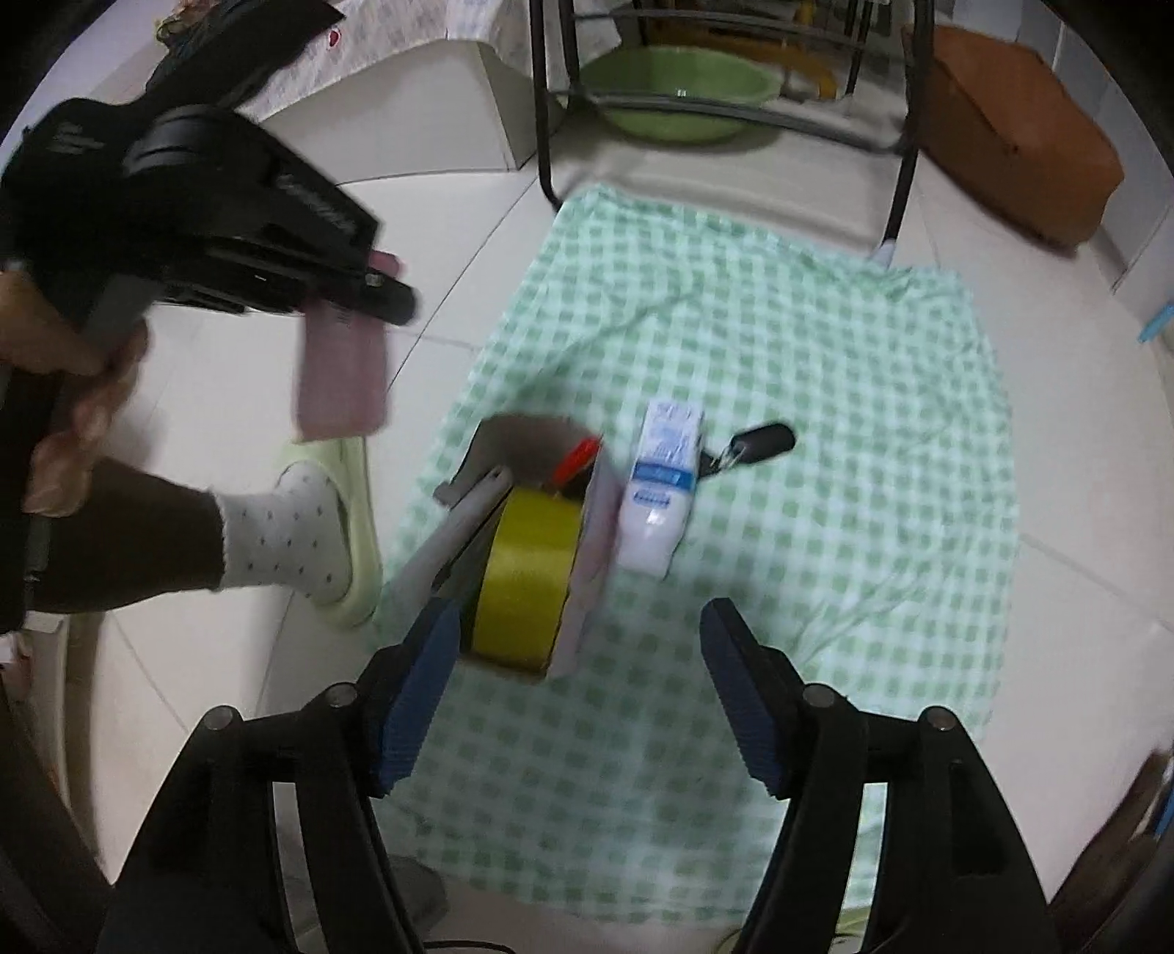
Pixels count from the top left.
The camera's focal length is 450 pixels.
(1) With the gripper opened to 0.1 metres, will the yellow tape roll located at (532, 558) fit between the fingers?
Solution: yes
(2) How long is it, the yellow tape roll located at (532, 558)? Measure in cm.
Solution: ~10.5 centimetres
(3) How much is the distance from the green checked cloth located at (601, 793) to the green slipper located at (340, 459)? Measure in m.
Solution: ~0.380 metres
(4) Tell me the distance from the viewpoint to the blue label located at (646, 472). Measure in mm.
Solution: ~326 millimetres
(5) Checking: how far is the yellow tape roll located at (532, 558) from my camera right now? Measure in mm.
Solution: ~239 millimetres
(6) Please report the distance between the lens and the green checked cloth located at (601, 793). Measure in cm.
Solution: ~30.1 centimetres
